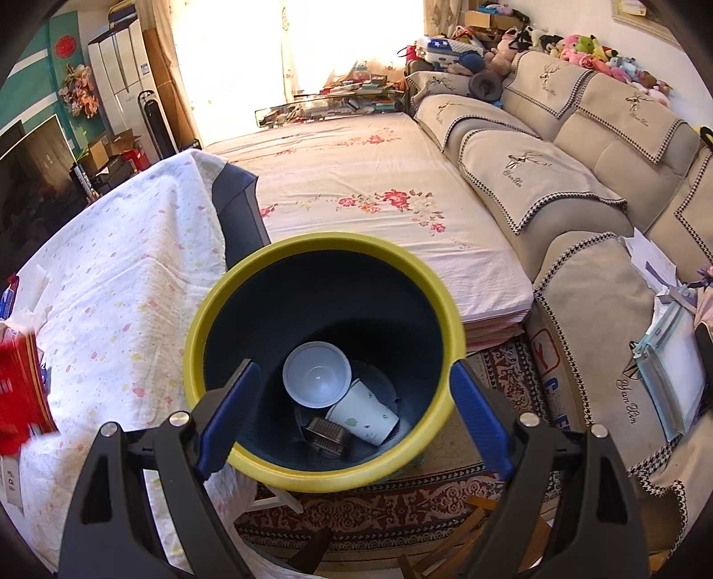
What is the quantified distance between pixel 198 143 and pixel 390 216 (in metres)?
2.281

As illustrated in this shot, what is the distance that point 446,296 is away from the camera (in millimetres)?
213

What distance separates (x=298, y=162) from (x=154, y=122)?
4.811ft

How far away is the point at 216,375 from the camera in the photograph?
22.0 cm

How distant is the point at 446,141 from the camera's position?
46.92 inches

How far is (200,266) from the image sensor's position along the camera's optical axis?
0.294 metres

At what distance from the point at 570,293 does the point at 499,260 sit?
1.074ft

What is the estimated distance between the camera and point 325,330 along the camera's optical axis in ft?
1.180

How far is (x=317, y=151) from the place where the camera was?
147.1 cm

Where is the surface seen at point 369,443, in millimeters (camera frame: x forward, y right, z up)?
(339, 22, -209)

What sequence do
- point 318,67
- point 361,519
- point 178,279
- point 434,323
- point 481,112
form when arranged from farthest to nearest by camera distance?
1. point 318,67
2. point 481,112
3. point 361,519
4. point 178,279
5. point 434,323

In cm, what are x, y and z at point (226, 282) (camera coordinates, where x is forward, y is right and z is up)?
(24.3, -12.2, 0.9)

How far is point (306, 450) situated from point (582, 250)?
75.0cm

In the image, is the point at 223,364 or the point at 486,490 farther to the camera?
the point at 486,490

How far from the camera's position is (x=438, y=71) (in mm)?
1378

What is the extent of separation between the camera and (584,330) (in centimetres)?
48.0

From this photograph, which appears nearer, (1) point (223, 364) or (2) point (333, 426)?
(1) point (223, 364)

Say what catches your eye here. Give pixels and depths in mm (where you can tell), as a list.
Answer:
- beige sofa (579, 156)
- floral-covered bed (357, 178): 1223 mm
- white cup (317, 374): 369 mm
- paper cup (366, 414): 338 mm
- patterned rug (401, 508): 585 mm
